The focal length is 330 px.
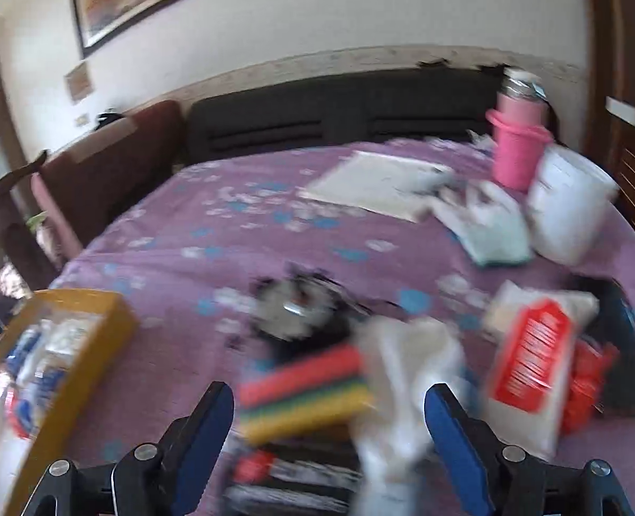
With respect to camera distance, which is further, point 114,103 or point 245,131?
point 114,103

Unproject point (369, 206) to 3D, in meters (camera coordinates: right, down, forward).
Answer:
(0.071, -0.070, 0.437)

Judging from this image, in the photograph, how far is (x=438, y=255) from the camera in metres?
0.33

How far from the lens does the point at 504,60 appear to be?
47.23 inches

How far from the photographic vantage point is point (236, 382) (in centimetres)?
24.4

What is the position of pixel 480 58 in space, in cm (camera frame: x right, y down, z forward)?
(77.9, -102.1, 124.2)

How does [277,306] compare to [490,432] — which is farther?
[277,306]

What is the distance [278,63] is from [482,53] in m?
1.05

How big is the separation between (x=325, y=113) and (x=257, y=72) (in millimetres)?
543

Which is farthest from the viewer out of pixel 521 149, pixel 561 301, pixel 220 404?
pixel 521 149

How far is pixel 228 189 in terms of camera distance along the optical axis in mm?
598

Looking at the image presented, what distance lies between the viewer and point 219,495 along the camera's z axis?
0.543ft

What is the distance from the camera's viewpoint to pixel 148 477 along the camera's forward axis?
5.6 cm

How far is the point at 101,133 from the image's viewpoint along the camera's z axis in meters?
1.26

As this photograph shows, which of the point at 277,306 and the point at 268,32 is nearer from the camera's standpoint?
the point at 277,306

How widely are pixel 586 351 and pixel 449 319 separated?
12.4 cm

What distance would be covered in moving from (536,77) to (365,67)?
1.32 meters

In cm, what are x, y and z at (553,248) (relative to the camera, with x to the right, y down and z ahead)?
(24.9, -1.8, 27.9)

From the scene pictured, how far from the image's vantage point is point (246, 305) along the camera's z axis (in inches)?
12.49

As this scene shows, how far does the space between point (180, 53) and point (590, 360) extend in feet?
7.19

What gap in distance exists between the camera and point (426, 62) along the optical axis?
4.401 ft

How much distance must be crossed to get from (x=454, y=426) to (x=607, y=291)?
30.0 cm

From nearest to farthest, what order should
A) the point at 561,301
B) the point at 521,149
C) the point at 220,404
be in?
1. the point at 220,404
2. the point at 561,301
3. the point at 521,149
